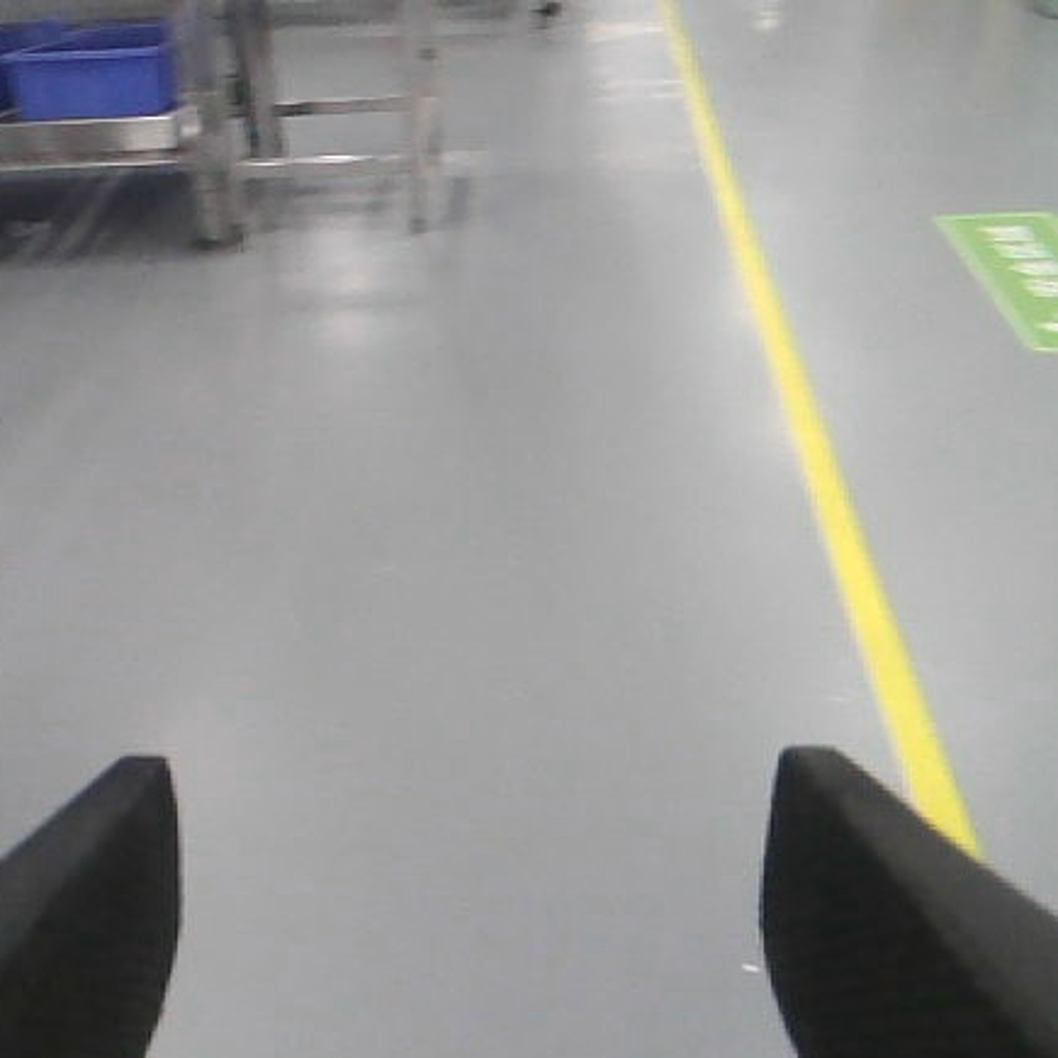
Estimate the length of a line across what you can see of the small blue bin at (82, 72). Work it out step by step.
Real size ~ 35.9 cm
Opposite edges: (11, 76), (171, 68)
Size in pixels = sqrt((171 - 11)**2 + (76 - 68)**2) = 160 px
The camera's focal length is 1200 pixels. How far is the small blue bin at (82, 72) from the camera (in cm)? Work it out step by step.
Distance = focal length * real size / size in pixels = 1200 * 35.9 / 160 = 269.2 cm
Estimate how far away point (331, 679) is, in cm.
165.9
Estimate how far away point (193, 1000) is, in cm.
125.4
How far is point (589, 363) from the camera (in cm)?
241.6
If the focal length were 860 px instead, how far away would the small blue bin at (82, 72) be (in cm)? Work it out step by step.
Distance = focal length * real size / size in pixels = 860 * 35.9 / 160 = 193.0 cm
